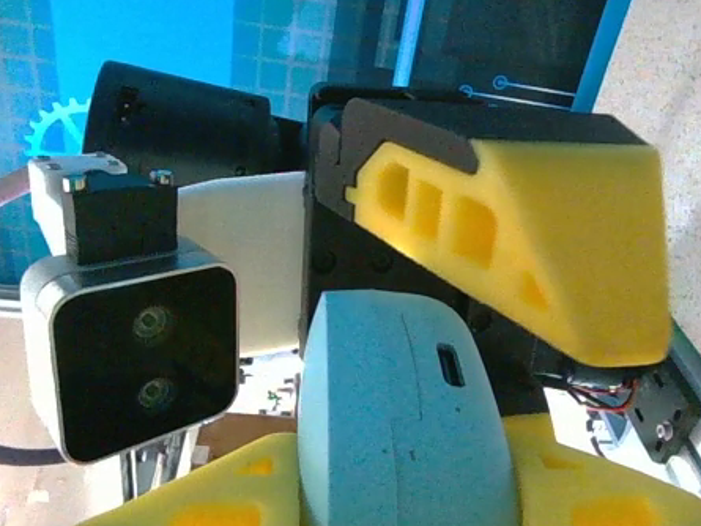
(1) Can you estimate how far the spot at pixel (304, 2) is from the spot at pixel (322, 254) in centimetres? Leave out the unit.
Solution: 59.4
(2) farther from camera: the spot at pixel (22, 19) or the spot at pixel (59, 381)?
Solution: spot at pixel (22, 19)
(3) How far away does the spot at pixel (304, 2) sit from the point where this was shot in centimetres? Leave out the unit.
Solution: 67.4
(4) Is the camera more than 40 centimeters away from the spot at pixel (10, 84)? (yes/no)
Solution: yes
